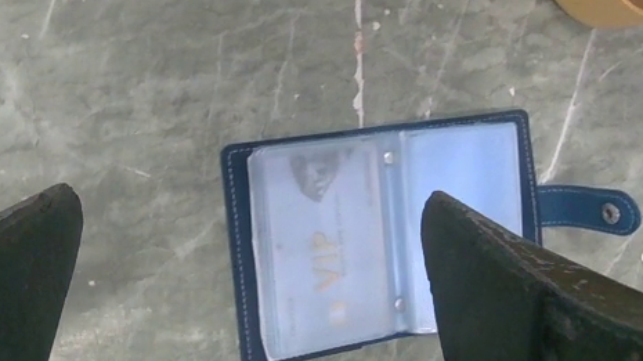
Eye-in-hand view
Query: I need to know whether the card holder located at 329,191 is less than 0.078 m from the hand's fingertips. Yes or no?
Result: no
